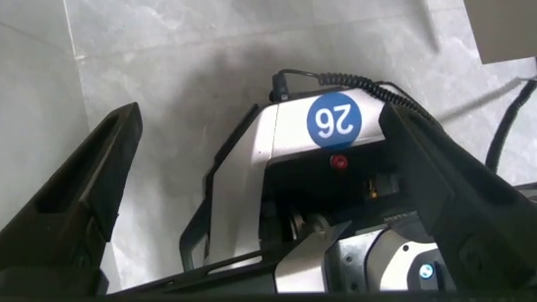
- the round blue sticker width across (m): 0.092
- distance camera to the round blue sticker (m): 0.534
